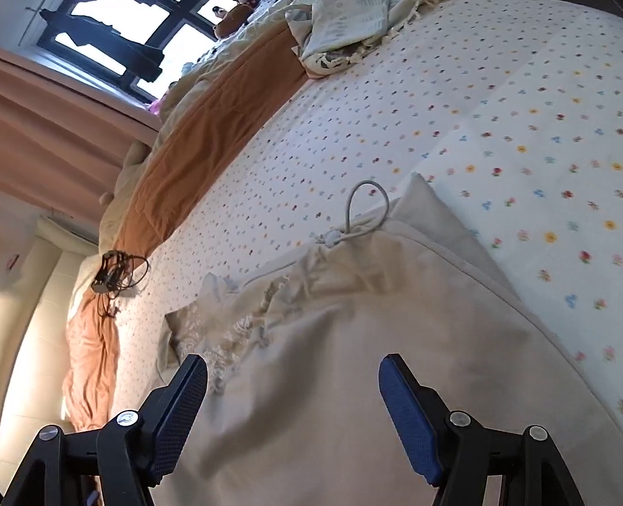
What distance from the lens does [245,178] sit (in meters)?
0.546

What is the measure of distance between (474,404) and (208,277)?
0.362 metres

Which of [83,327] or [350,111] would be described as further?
[83,327]

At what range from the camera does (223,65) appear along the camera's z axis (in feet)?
2.300

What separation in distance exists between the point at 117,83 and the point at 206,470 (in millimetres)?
2714

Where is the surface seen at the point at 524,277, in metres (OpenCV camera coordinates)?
(0.122, 0.010, 0.136)

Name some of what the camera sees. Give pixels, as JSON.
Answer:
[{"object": "window", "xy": [119, 15]}, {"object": "sheet", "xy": [552, 169]}]

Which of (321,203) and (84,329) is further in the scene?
(84,329)

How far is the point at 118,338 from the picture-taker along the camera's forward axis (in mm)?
768

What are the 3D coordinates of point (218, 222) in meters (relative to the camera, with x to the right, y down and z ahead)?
(-0.177, -0.061, 0.544)

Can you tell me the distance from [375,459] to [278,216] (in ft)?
0.982

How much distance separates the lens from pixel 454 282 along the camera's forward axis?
16.0 cm

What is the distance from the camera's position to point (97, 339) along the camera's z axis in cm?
79.3

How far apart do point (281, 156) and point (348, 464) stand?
436mm

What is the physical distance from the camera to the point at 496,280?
0.145 metres

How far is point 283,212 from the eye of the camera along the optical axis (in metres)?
0.369

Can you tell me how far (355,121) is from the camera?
1.158 feet
